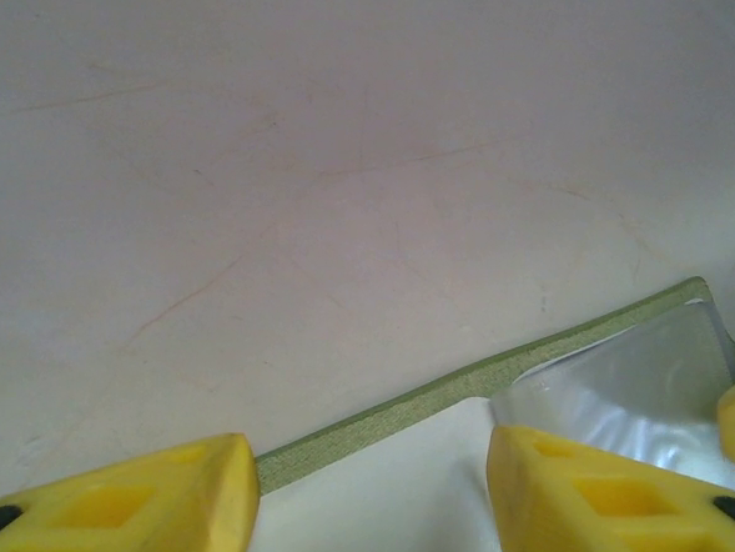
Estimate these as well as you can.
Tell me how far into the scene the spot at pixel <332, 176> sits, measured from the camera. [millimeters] It's 107mm away.
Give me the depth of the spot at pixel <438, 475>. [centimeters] Somewhere near 10.4cm.
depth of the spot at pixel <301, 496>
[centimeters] It's roughly 9.3cm from the lens.
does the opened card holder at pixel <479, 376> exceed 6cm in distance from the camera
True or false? true
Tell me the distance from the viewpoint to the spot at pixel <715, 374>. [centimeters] It's 13.5cm away.
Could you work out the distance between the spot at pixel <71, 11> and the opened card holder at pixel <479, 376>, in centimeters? 11.3cm
